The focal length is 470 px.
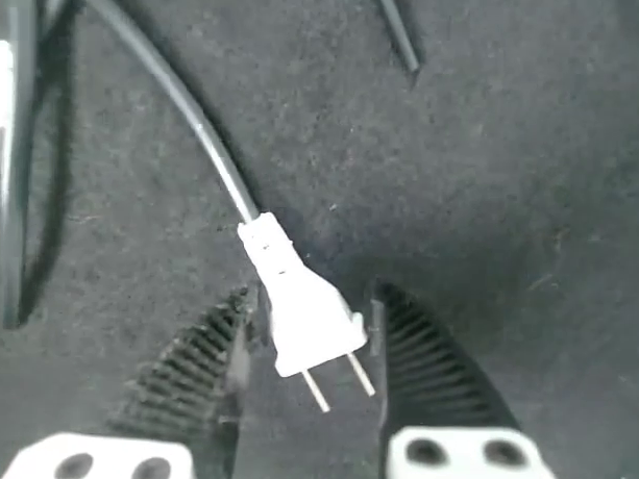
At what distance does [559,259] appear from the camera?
4.66 inches

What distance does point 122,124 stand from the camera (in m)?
0.106

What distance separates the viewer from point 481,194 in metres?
0.112

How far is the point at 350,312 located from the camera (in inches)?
4.72

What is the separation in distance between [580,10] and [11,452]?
0.636 feet

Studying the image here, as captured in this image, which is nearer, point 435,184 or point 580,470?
point 435,184

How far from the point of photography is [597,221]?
0.375 feet

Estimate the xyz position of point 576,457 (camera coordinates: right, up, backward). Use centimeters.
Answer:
(7.8, -6.6, -14.5)

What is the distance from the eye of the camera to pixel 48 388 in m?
0.137

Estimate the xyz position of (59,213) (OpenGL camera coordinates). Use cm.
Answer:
(-6.3, 0.6, -11.5)

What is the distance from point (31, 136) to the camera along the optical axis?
10.5 centimetres

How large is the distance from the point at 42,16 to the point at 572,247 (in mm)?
130

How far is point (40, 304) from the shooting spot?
0.125 metres

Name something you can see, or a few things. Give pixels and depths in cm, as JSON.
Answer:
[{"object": "white two-prong plug", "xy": [300, 324], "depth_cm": 11.5}]

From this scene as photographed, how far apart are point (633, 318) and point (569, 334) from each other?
0.016m

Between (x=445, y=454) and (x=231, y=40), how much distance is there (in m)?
0.088

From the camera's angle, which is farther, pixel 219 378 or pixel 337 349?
pixel 337 349

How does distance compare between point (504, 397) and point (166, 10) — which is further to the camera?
point (504, 397)
